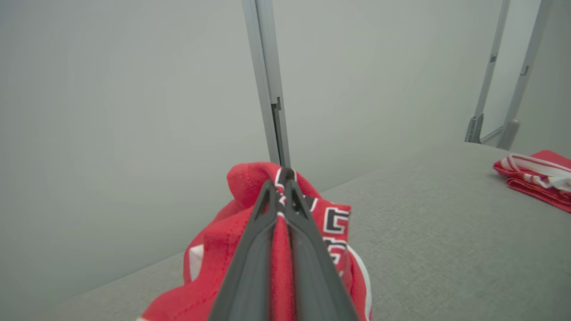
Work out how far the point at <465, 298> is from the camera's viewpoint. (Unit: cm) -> I'd estimate 21.4 centimeters.
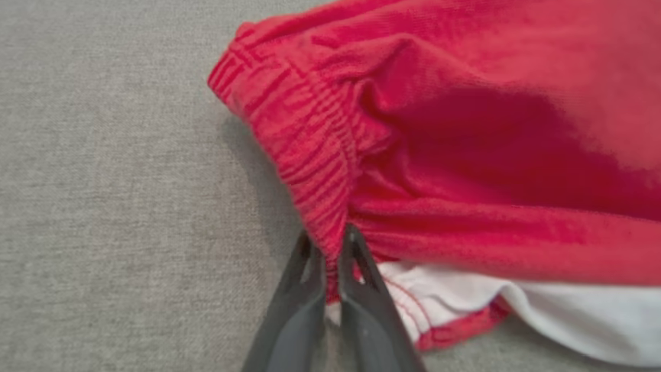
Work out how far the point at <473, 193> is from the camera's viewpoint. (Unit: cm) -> I'd estimate 11.1 centimeters.
